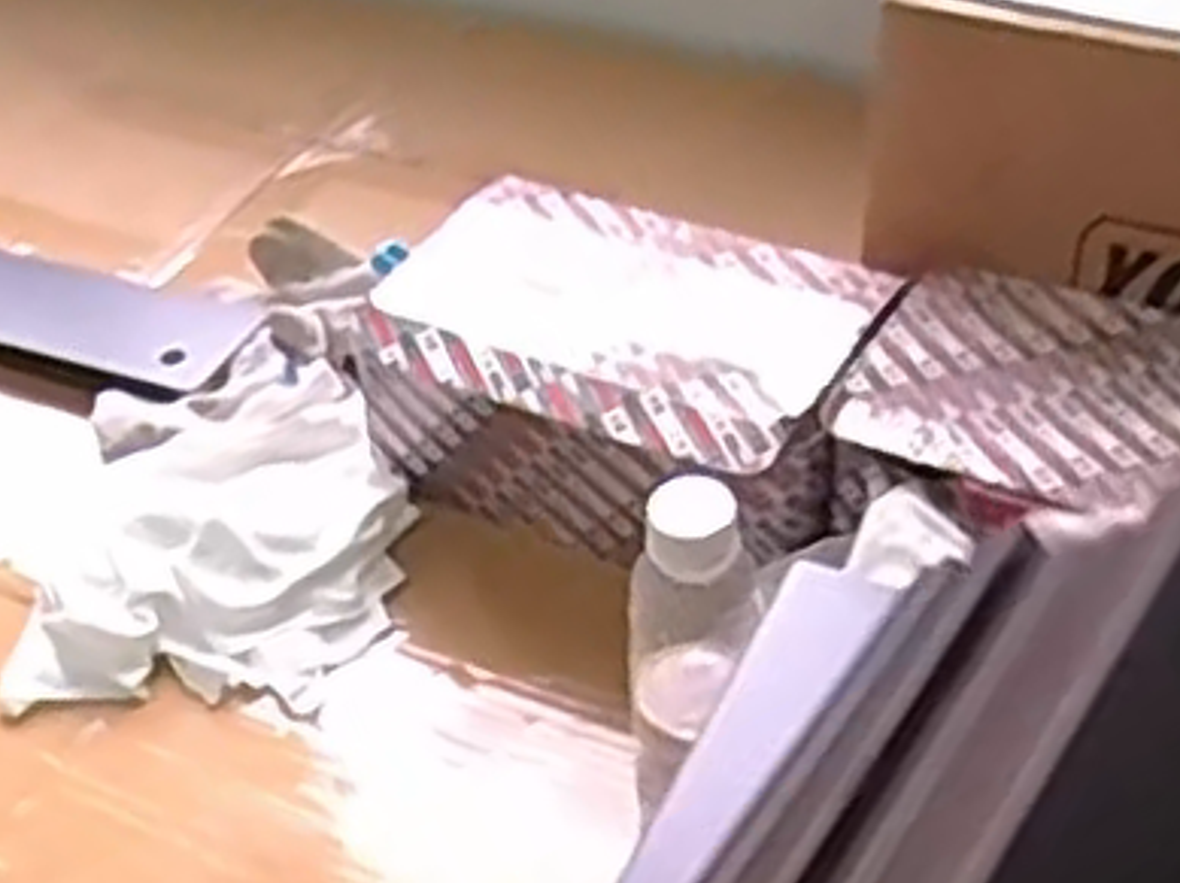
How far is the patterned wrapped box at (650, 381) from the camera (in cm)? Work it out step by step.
Edge pixels: (355, 319), (829, 443)
Real size ≈ 24.5 cm
Apparent size = √((829 - 355)² + (443 - 319)²) = 490 px
Focal length ≈ 1790 px
Distance from the camera = focal length · real size / apparent size = 1790 · 24.5 / 490 = 89.5 cm
